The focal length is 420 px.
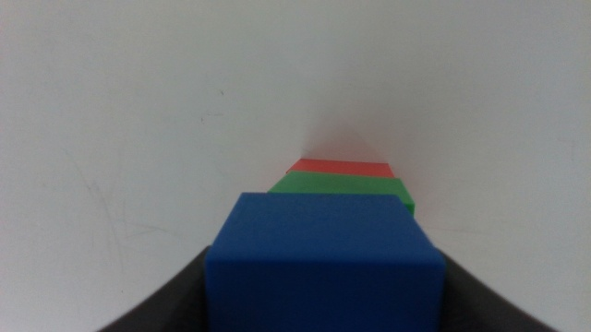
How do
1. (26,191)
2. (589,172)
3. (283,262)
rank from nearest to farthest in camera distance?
(283,262) → (589,172) → (26,191)

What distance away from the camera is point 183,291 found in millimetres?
90

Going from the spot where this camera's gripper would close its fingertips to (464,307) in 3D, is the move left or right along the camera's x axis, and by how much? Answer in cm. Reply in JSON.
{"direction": "right", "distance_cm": 2.9}

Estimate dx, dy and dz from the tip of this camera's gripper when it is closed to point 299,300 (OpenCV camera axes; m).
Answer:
(-0.005, -0.002, -0.024)

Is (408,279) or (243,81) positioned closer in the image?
(408,279)

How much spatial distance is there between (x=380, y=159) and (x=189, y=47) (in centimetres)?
12.6

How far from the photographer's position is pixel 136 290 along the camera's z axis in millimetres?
258

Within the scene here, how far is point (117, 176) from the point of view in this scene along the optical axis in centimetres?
25.2

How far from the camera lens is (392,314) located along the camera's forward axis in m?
0.095

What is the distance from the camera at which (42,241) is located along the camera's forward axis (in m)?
0.261

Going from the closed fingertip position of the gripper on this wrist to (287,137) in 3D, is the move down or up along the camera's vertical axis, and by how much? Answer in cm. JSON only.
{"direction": "up", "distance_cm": 4.9}

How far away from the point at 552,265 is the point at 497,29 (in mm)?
132

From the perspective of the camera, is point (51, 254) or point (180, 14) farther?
point (51, 254)

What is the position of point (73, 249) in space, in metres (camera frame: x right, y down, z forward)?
(-0.134, 0.050, 0.260)

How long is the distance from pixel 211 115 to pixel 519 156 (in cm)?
17.1

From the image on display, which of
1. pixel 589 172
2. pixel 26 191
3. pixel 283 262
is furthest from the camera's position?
pixel 26 191

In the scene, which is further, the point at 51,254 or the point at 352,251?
the point at 51,254

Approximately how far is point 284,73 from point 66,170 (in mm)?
145

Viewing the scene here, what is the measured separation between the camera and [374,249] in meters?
0.100

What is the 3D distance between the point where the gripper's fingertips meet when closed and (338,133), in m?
0.127

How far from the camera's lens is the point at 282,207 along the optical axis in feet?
0.410

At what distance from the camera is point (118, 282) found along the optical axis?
259mm

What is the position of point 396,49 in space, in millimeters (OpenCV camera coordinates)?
(58, -64, 226)

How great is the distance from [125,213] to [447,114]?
0.642 feet

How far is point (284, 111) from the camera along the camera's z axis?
9.29 inches

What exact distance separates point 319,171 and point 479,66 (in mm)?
103

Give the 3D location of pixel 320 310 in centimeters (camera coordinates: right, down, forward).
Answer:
(0.7, 3.2, 9.5)
